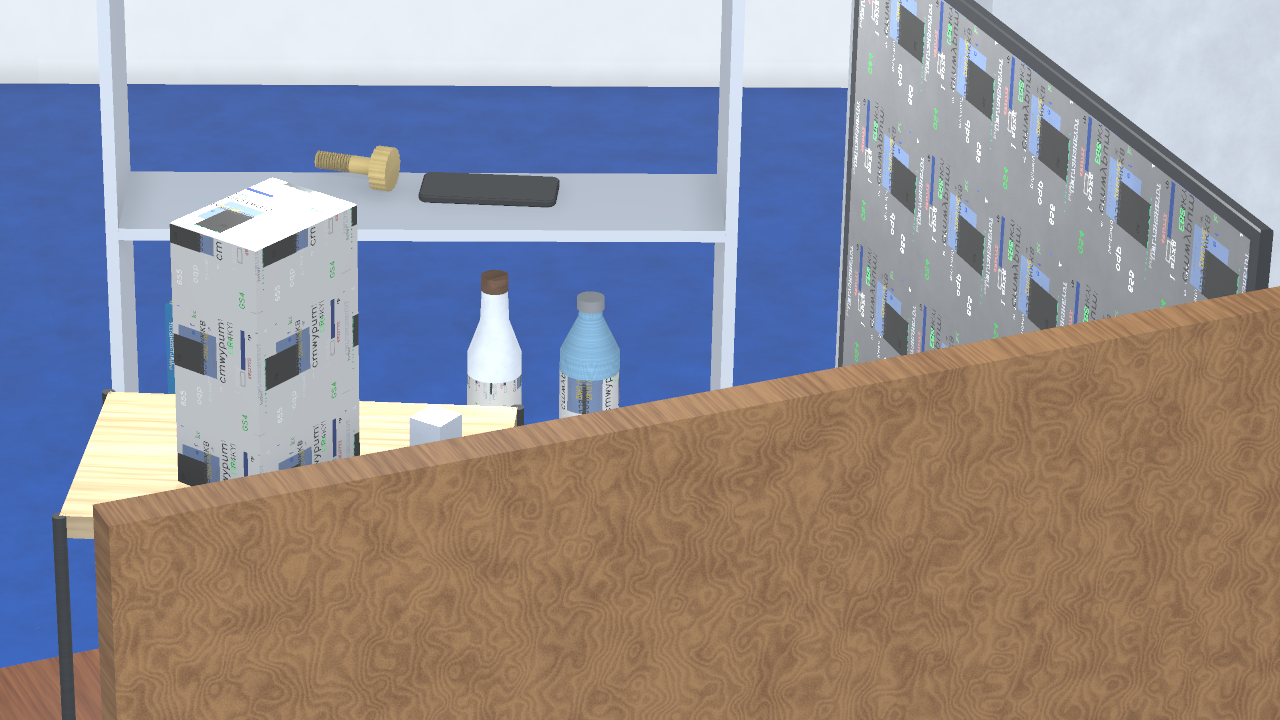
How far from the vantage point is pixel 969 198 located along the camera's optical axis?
2401mm

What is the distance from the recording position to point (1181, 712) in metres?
1.769

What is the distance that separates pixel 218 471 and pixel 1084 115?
0.539 m

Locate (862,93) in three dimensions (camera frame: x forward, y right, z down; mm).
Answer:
(2540, 145, -174)

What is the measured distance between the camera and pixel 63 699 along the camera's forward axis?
227.2cm

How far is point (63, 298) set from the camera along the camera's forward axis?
475.8cm

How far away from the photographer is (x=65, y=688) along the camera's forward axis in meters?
2.269

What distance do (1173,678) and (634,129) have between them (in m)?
3.587

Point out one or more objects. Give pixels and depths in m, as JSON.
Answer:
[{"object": "cube", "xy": [434, 425], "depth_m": 2.292}]

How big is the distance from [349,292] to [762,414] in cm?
68.1

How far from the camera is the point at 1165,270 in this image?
7.093ft

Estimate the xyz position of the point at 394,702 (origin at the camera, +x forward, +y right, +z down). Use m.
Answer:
(1.579, -0.100, 0.139)

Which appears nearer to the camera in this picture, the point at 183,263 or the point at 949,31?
the point at 183,263

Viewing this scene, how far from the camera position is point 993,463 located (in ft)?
5.462

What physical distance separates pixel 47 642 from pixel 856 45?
169.3 centimetres

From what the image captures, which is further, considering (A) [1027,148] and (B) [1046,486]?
(A) [1027,148]

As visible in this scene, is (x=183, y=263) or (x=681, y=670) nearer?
(x=681, y=670)

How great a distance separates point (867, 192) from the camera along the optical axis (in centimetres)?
255.4
